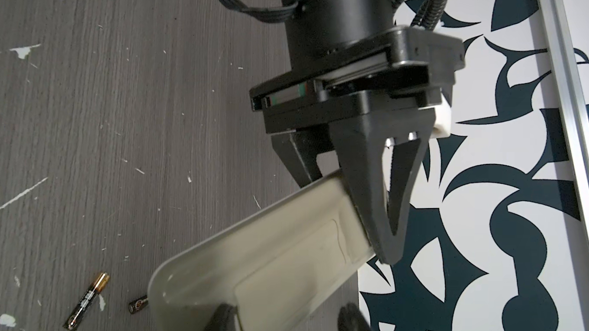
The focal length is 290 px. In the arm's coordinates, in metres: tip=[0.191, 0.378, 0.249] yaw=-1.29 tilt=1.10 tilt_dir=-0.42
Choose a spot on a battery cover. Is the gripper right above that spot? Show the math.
Battery cover: at (288, 289)
Where the gripper would land: (251, 311)
Offset right in the image ≈ 0.016 m
Offset up in the image ≈ 0.006 m
Image right, in the arm's axes = (cos(yaw), sin(yaw)) = (cos(-1.29), sin(-1.29)) = (0.277, -0.961)
Image up, in the arm's axes = (-sin(yaw), cos(yaw)) = (0.961, 0.277)
Move = offset right * image right + offset up * image up = 0.016 * (0.277, -0.961) + 0.006 * (0.961, 0.277) = (0.010, -0.014) m
New position = tip + move = (0.191, 0.378) + (0.010, -0.014) = (0.201, 0.364) m
Length of the move = sqrt(0.010^2 + (-0.014)^2) = 0.017 m
Lined up (within 0.02 m)? 0.017 < 0.02, so yes
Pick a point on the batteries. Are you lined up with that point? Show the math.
Batteries: at (87, 301)
Where the gripper would land: (251, 311)
Offset right in the image ≈ 0.026 m (as if seen from straight overhead; perspective puts the point's pixel left of the landing spot)
Offset up in the image ≈ -0.021 m (as if seen from straight overhead; perspective puts the point's pixel above the landing spot)
Image right, in the arm's axes = (cos(yaw), sin(yaw)) = (cos(-1.29), sin(-1.29)) = (0.277, -0.961)
Image up, in the arm's axes = (-sin(yaw), cos(yaw)) = (0.961, 0.277)
Move = offset right * image right + offset up * image up = 0.026 * (0.277, -0.961) + (-0.021) * (0.961, 0.277) = (-0.013, -0.031) m
New position = tip + move = (0.191, 0.378) + (-0.013, -0.031) = (0.178, 0.347) m
Length of the move = sqrt((-0.013)^2 + (-0.031)^2) = 0.034 m
Lined up (within 0.02 m)? 0.034 >= 0.02, so no
